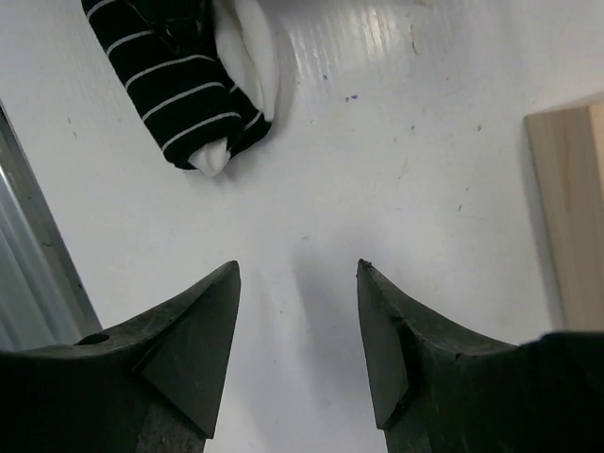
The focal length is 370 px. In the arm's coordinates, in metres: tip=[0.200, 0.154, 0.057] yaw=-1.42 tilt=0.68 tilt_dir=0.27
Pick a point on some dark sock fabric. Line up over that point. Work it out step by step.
Dark sock fabric: pixel (185, 104)
Going straight down, the gripper lands at: (310, 240)
Error right in the image: about -0.050 m
Error up in the image: about 0.067 m
Image right, in the arm's axes = (cos(yaw), sin(yaw)) = (cos(-1.42), sin(-1.42)) = (0.150, -0.989)
Image up, in the arm's axes = (-sin(yaw), cos(yaw)) = (0.989, 0.150)
Move = error right * image right + error up * image up = -0.050 * (0.150, -0.989) + 0.067 * (0.989, 0.150) = (0.059, 0.059) m
New position = tip + move = (0.200, 0.154) + (0.059, 0.059) = (0.259, 0.213) m
Distance to move = sqrt(0.059^2 + 0.059^2) = 0.083 m
Lined up before the move (within 0.02 m)? 0.083 >= 0.02, so no
